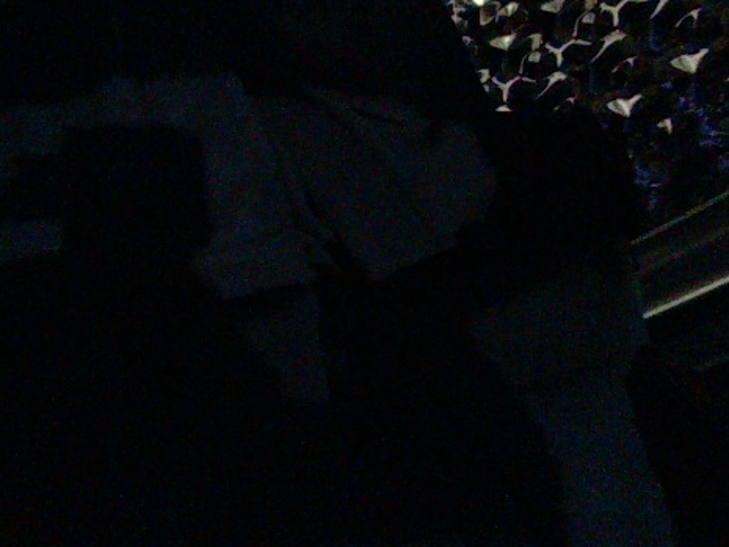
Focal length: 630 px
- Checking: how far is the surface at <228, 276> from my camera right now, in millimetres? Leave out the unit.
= 211
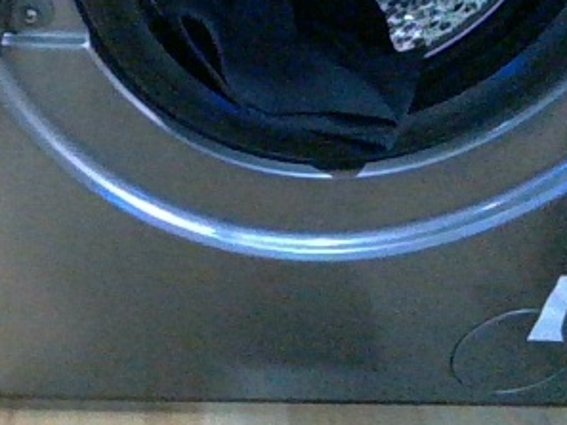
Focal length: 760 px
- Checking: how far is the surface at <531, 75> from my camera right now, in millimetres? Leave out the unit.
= 560
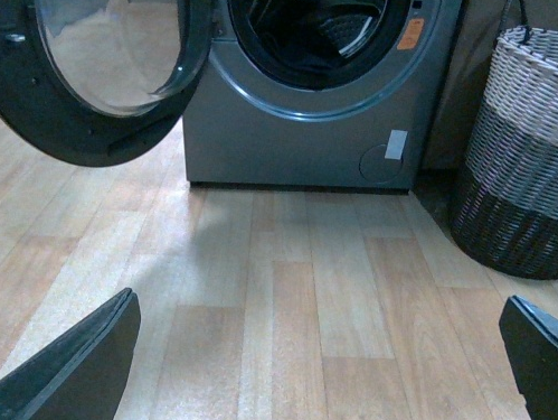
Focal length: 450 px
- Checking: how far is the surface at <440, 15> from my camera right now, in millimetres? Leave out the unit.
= 926
